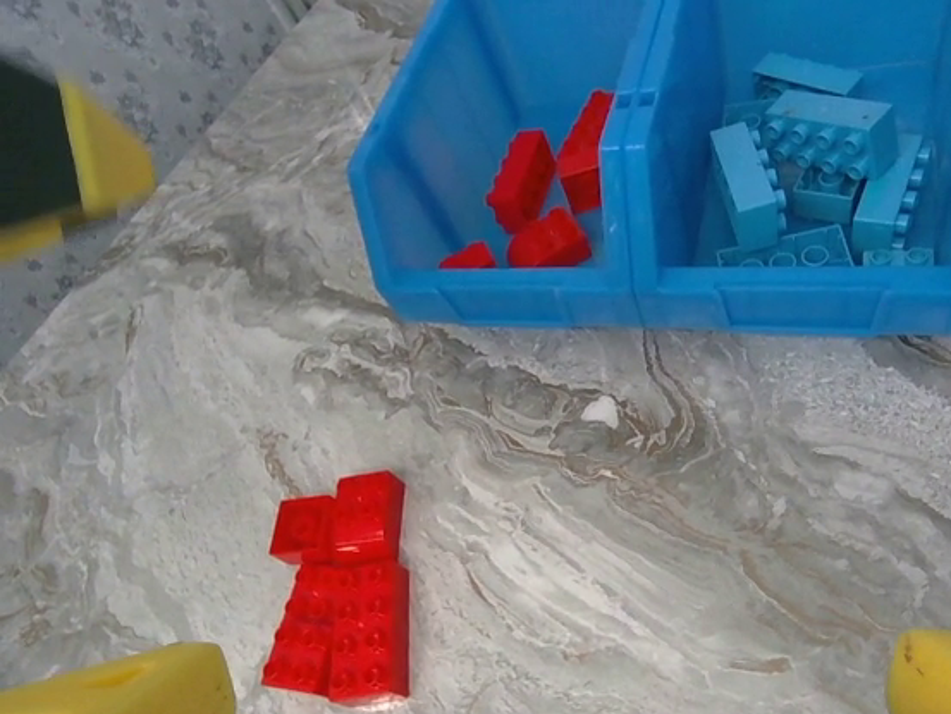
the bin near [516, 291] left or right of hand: Left.
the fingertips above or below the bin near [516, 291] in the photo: Below.
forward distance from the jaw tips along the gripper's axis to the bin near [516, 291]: 11 in.
